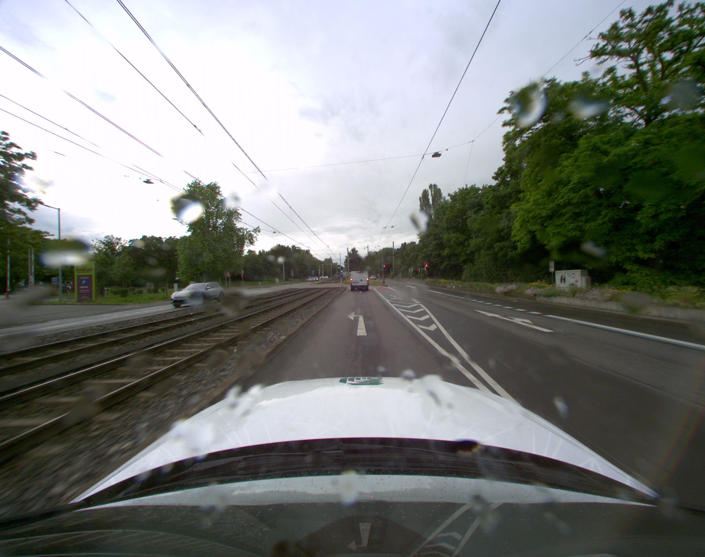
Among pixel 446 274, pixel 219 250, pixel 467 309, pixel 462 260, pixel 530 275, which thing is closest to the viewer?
pixel 467 309

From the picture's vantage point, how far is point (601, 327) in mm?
7344

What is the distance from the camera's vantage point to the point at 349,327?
316 inches

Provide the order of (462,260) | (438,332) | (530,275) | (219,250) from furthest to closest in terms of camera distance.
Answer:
(219,250) → (462,260) → (530,275) → (438,332)

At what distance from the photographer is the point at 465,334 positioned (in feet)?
22.5

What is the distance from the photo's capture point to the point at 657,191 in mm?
11252

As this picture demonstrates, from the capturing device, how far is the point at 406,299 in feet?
57.8

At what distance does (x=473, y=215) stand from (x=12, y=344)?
29074 millimetres

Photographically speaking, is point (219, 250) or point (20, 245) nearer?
point (20, 245)

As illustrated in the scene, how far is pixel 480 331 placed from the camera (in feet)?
23.5

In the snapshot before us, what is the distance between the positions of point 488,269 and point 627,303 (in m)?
18.9

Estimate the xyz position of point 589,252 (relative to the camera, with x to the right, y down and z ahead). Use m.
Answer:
(16.56, -1.70, 18.81)

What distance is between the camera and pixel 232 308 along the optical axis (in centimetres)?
1659

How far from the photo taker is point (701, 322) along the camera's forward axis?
713 cm

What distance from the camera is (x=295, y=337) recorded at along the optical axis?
6824mm

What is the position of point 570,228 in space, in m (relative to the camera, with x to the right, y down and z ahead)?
(11.73, -2.65, 14.55)

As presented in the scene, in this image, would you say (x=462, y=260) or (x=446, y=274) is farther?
(x=446, y=274)

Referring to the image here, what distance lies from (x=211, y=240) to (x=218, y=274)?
198 inches

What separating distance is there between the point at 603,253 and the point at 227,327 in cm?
2016

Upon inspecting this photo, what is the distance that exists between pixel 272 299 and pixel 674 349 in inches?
915

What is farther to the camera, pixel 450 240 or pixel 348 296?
pixel 450 240

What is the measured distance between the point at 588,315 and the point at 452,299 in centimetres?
774

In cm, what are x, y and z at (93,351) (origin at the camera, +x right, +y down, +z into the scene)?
(-652, 181, 652)
